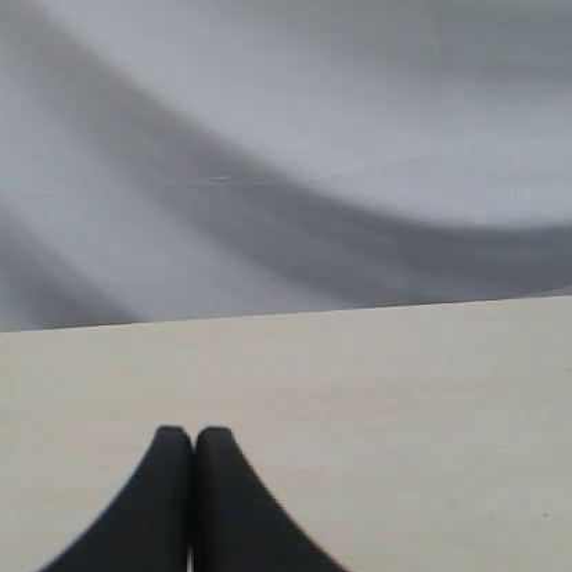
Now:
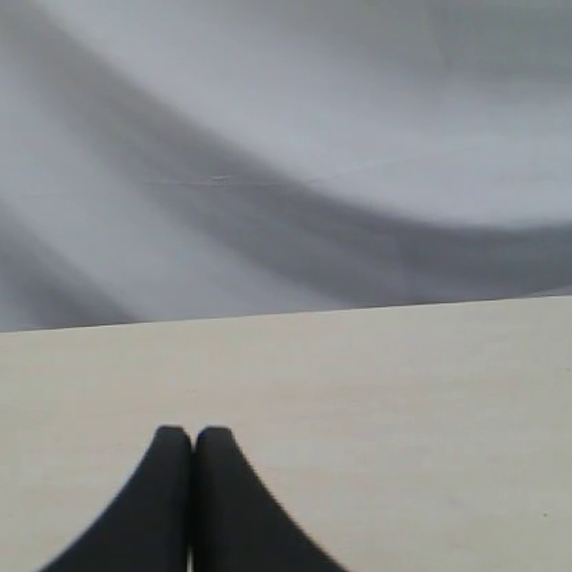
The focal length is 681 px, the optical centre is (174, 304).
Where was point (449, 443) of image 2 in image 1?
[450, 443]
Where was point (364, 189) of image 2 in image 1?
[365, 189]
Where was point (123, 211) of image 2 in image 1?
[124, 211]
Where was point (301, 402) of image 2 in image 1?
[301, 402]
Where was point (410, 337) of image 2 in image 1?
[411, 337]
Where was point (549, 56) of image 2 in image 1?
[550, 55]
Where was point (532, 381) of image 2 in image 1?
[534, 381]
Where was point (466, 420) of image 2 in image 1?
[467, 420]
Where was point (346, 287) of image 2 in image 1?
[347, 287]
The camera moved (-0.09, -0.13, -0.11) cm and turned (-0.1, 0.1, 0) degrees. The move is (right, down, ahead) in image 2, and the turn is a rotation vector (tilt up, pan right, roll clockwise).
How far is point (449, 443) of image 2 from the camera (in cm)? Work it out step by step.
Match in image 1: (450, 443)
Lens distortion: small
Without the rotation = (450, 443) rotated by (0.1, -0.1, 0) degrees = (449, 442)
Disparity in y = 442 − 443 = -1 px, too small to triangulate
Estimated depth ≈ 47.8 cm
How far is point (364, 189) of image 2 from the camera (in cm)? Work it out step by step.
Match in image 1: (365, 189)
Lens distortion: small
Without the rotation = (365, 189) rotated by (0.1, -0.1, 0) degrees = (364, 188)
Disparity in y = 188 − 189 = -1 px, too small to triangulate
Estimated depth ≈ 79.7 cm
